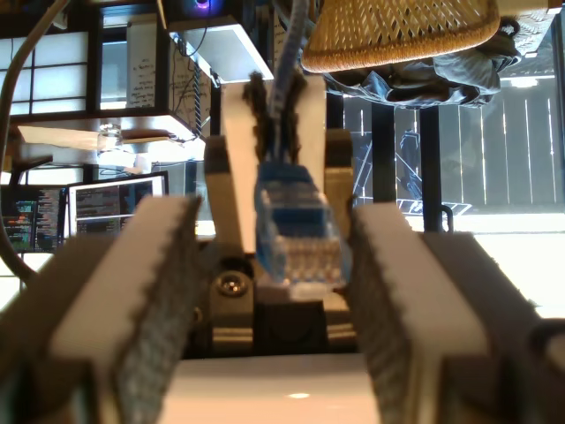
I need the actual distance from pixel 252,328 to pixel 520,103, not the on-screen one.
About 2.73 metres.

How much distance lies between pixel 444,46 and pixel 101,78, point to point?
About 1.52 metres.

How far off is pixel 520,103 from whoever took this picture?
About 2.54 metres.

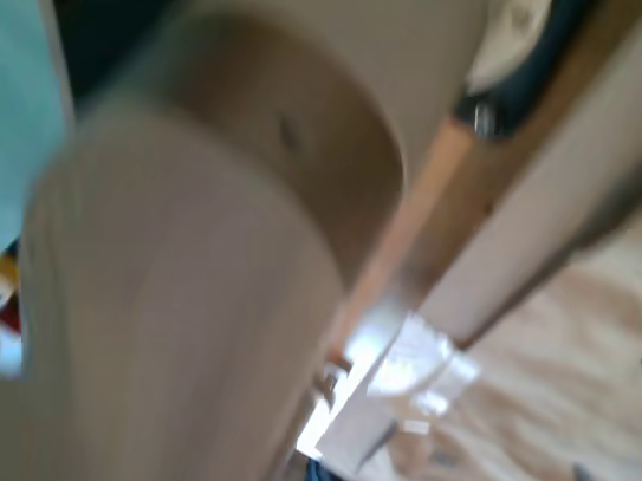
I need the actual distance from pixel 441,397 to pixel 582,238, not the on-screen one.
About 0.20 metres.

How much distance lies between pixel 507,36 and pixel 215,95, point to point?
About 0.15 metres.

How far off is pixel 582,238 from whoever took this picture?
About 0.27 metres.

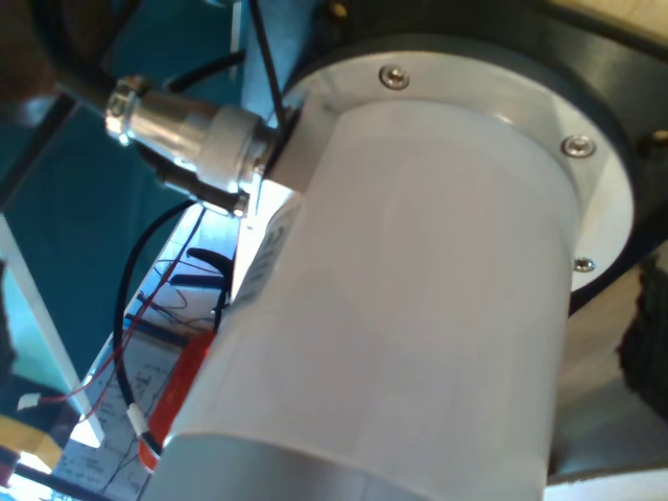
I need the actual distance from the white arm housing at 418,282 to pixel 420,407, not the on-screen one.
About 0.03 metres.

How much distance lies between the metal connector at 183,130 and pixel 649,126, point to point?
About 0.13 metres.

How far off is the white arm housing at 418,282 from whoever took this picture?
About 0.14 metres.

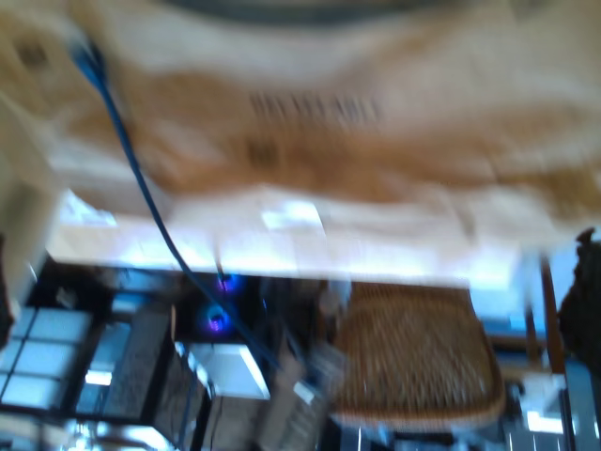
I need the actual distance from the wicker seat at 413,362 to pixel 364,41, not the on-screen one.
About 0.94 metres.

How much distance lies between pixel 154,281 and pixel 444,325, point to point?
About 1.23 metres.

How far off is the wicker seat at 413,362 from whoever took this picture?
About 1.22 metres.

